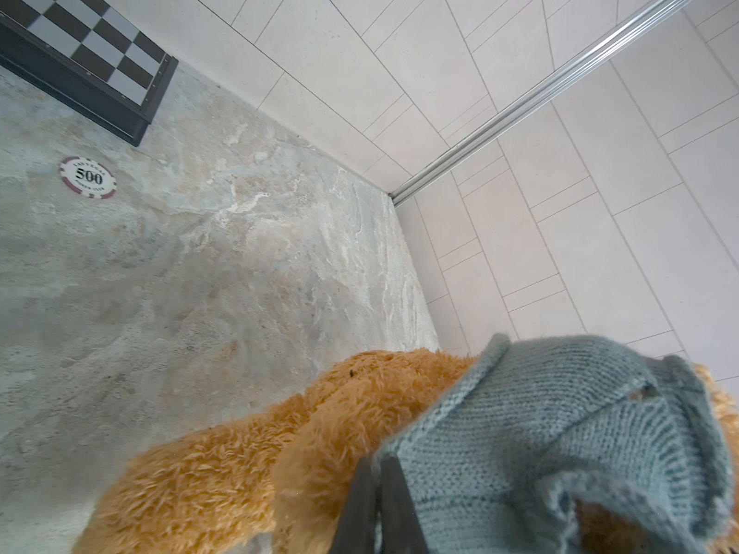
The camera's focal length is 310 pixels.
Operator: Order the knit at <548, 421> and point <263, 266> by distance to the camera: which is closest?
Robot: The knit at <548, 421>
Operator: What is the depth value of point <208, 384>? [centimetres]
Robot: 30.8 cm
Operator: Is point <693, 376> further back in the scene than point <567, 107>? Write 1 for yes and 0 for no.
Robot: 0
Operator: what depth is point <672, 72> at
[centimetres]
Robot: 62.4 cm
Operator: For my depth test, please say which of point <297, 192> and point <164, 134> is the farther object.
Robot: Point <297, 192>
